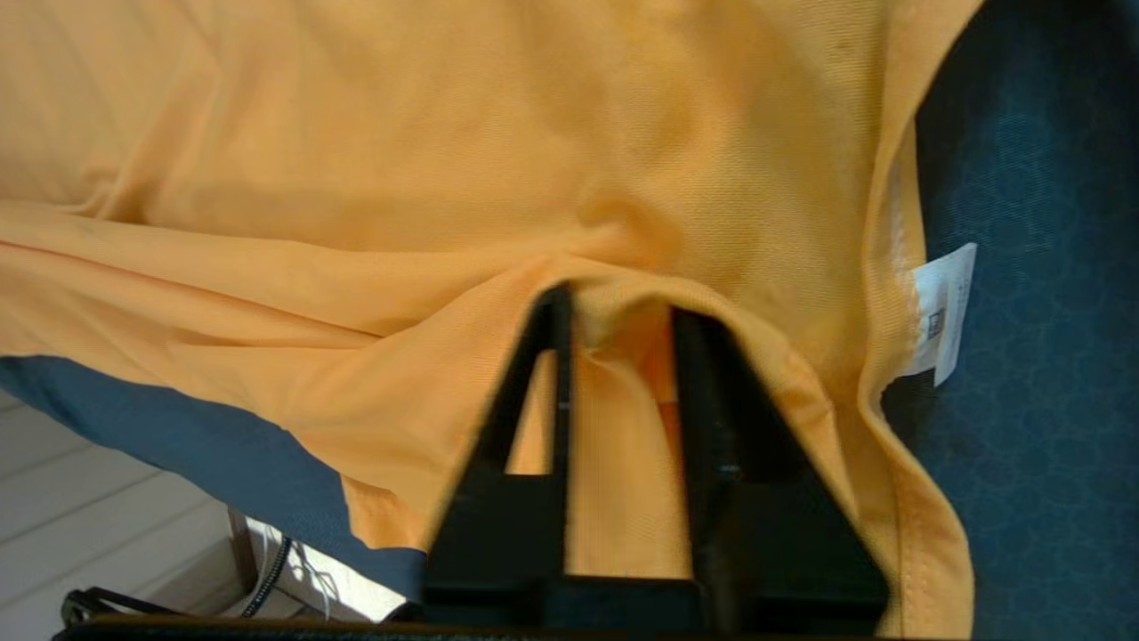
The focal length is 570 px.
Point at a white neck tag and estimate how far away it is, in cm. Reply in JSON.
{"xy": [941, 311], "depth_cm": 11.2}
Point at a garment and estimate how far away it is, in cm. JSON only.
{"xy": [444, 133], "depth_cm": 15.1}
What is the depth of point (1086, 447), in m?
0.111
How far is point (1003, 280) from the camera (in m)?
0.109
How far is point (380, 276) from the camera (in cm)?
16.7
